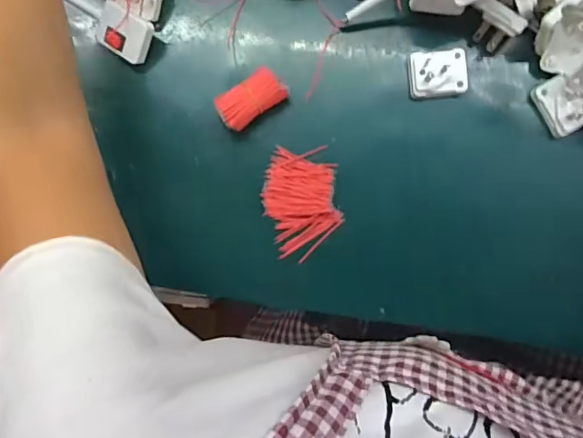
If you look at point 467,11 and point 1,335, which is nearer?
point 1,335

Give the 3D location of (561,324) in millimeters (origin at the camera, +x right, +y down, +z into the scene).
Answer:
(244, 95, 449)

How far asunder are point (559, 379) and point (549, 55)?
12.50 inches

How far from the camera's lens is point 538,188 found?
0.436 metres

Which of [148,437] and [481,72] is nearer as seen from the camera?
[148,437]

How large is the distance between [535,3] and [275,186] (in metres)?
0.253

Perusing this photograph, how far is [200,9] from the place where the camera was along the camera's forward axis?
0.454 meters

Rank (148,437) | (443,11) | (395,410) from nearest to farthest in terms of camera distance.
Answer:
1. (148,437)
2. (395,410)
3. (443,11)

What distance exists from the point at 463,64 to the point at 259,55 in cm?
17.7

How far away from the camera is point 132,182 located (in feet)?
1.460

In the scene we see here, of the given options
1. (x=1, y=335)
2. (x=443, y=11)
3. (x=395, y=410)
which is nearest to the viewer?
(x=1, y=335)

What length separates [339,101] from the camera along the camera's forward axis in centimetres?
44.8

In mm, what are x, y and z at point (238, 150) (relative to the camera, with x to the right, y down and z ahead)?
(-48, -62, 449)

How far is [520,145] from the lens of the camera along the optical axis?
0.437 m

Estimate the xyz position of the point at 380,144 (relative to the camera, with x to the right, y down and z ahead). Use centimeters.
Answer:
(8.0, -6.7, 44.8)

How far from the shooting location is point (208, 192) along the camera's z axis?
45.0 cm

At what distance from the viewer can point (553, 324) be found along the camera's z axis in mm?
449

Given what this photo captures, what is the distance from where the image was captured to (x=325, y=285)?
18.49 inches

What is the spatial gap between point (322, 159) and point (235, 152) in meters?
0.079

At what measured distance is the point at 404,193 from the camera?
45.1 cm

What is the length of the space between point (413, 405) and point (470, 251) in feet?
0.666

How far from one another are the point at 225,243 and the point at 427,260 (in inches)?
7.25

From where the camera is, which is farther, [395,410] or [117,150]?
[117,150]
